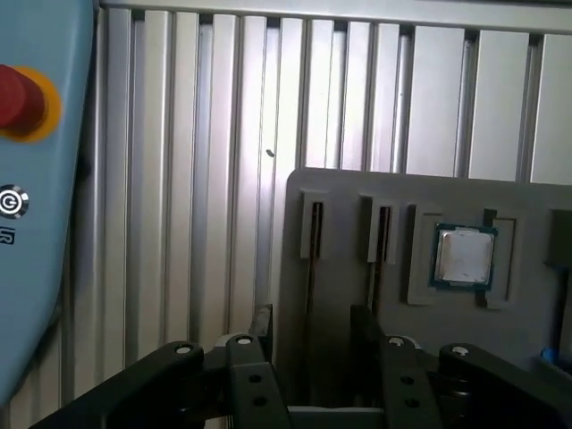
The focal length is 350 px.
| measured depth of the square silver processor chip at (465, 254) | 19.9 centimeters. |
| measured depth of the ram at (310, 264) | 20.5 centimeters. |
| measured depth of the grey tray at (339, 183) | 20.4 centimeters. |
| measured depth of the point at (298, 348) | 21.1 centimeters. |
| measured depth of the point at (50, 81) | 17.3 centimeters. |
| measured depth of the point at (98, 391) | 8.4 centimeters. |
